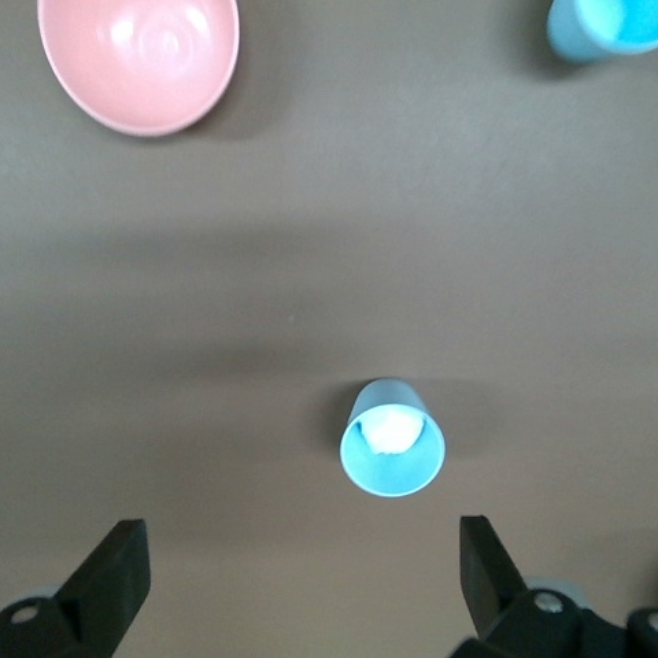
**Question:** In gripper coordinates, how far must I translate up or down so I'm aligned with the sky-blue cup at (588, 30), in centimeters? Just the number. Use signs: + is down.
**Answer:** -22.4

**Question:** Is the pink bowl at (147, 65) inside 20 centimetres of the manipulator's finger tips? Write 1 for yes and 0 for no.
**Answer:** 0

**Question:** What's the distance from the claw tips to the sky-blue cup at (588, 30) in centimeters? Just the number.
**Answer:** 33.3

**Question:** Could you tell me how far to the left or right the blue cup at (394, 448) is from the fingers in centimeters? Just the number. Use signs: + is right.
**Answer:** +5.8

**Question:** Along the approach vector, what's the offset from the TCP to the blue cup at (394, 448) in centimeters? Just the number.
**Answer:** 27.4

